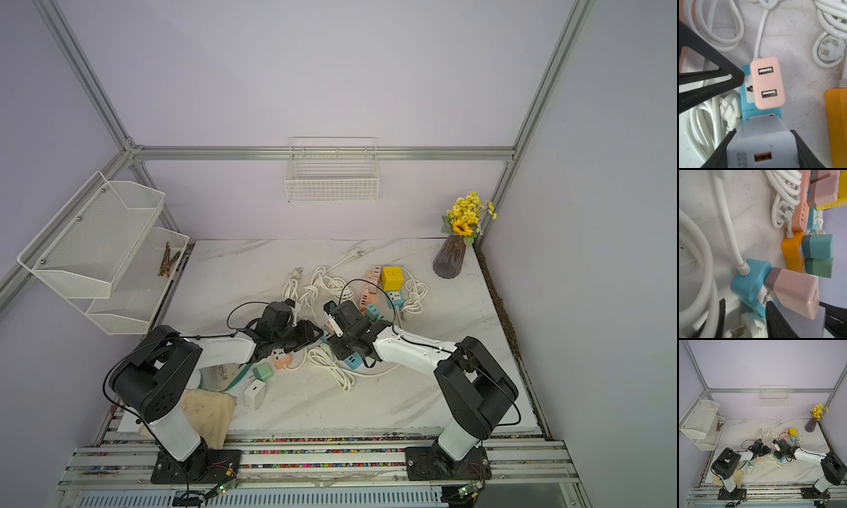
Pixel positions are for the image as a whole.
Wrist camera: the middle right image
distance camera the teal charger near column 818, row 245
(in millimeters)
199 millimeters
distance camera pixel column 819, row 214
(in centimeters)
35.2 centimeters
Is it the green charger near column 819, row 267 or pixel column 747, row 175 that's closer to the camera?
pixel column 747, row 175
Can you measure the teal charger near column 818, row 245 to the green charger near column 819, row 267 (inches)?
2.1 inches
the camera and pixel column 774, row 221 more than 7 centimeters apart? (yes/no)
yes
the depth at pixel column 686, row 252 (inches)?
2.8 inches
